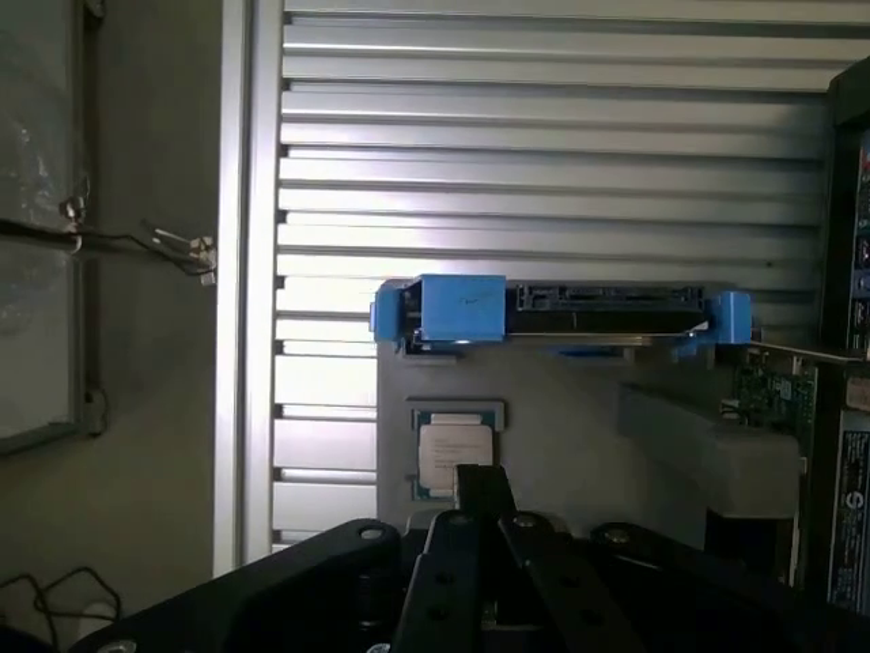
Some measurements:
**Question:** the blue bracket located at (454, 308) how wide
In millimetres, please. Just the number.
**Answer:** 26

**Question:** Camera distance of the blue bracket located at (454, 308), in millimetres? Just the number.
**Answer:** 166

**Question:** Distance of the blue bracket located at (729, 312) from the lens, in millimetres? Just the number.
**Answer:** 161

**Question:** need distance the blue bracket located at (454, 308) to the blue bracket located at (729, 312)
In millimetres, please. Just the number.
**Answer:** 83

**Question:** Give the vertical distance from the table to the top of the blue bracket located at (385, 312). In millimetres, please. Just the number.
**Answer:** 167

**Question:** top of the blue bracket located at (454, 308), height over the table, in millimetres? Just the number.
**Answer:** 162

